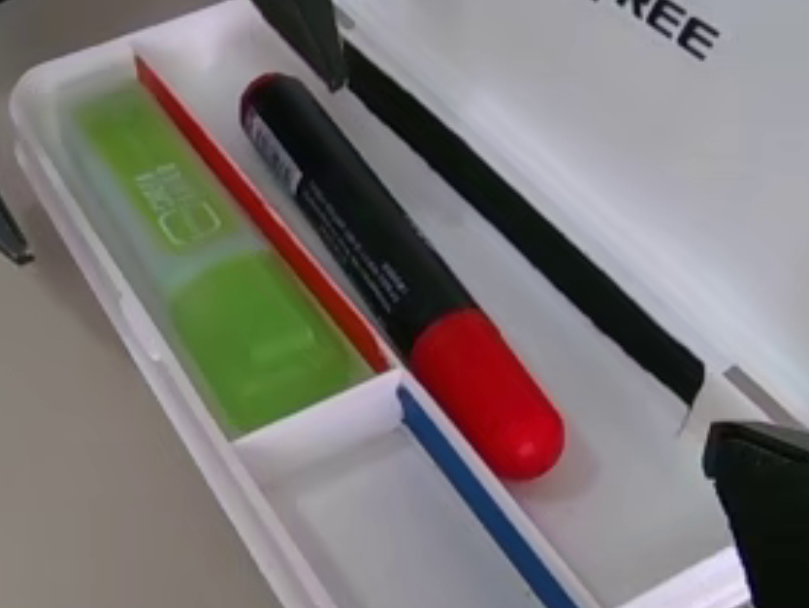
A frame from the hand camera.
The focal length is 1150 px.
Prompt: Planning a pinch grasp on the red marker at [394, 269]: how wide is it?
Response: Around 1.8 centimetres, I'd say.

Prompt: what depth is the red marker at [394, 269] at
Response: Looks like 23.7 centimetres.

